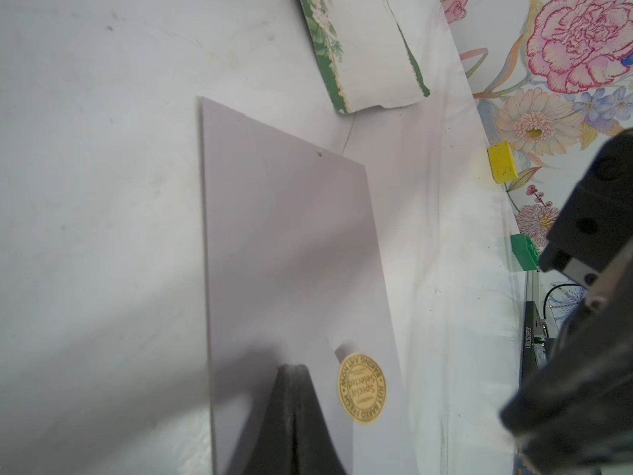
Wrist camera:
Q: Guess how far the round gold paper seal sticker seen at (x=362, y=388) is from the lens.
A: Close to 12.5 cm.
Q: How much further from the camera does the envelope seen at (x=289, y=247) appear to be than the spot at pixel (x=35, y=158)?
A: Looks like 5.4 cm.
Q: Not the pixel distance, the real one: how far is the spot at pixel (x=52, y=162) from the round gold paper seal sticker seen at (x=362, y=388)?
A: About 13.5 cm.
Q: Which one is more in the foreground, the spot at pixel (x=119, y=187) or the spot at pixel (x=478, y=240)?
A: The spot at pixel (x=119, y=187) is closer.
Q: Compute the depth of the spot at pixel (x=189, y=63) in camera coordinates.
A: It's about 9.4 cm away.
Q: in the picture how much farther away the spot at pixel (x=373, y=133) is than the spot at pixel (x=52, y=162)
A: That's about 13.4 cm.
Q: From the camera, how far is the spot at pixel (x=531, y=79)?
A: The depth is 52.9 cm.
